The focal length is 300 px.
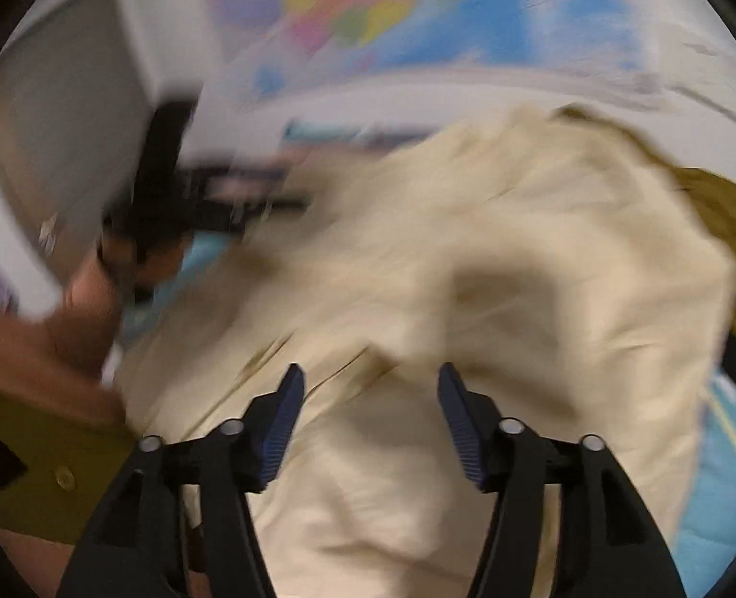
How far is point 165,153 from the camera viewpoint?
173 millimetres

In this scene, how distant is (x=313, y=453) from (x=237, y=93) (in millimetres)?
869

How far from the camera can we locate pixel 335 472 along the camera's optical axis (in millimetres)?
169

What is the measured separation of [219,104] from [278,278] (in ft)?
2.691

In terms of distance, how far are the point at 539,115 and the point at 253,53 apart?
2.078ft

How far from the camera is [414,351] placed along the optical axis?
199mm

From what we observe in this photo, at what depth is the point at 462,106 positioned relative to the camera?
377 millimetres

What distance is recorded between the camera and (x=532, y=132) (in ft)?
0.916

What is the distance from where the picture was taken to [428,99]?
15.90 inches

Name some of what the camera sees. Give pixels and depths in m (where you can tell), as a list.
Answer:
- rumpled cream garment [464, 284]: 0.217 m
- light blue bedspread [705, 537]
- coloured map [416, 29]

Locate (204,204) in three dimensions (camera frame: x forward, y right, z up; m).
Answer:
(0.204, -0.131, 0.076)

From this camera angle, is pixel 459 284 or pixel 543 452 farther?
pixel 459 284

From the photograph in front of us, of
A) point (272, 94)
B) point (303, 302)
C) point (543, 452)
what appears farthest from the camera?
point (272, 94)

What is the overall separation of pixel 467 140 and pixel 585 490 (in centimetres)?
39.6

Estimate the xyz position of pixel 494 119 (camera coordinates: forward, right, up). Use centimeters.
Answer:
(35.4, 18.9, 26.7)

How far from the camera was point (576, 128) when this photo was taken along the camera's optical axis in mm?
226

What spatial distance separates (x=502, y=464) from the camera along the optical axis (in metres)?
0.063

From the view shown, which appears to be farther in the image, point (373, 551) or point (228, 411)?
point (228, 411)
